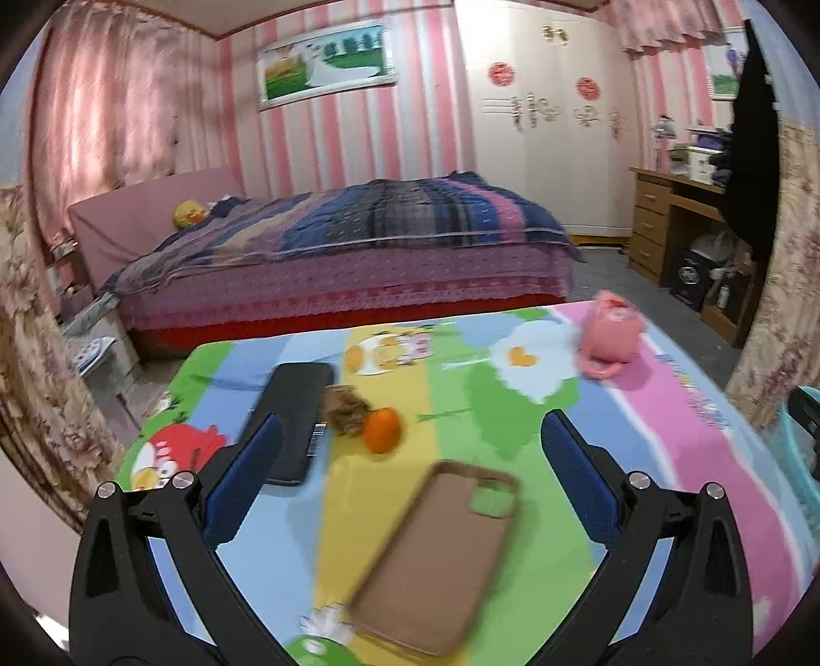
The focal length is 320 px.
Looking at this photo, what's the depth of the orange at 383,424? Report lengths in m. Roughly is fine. Approximately 0.26 m.
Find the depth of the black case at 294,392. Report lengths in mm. The depth is 310 mm.
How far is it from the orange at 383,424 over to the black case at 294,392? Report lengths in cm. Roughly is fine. It's about 11 cm.
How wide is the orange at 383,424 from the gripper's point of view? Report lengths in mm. 33 mm wide.
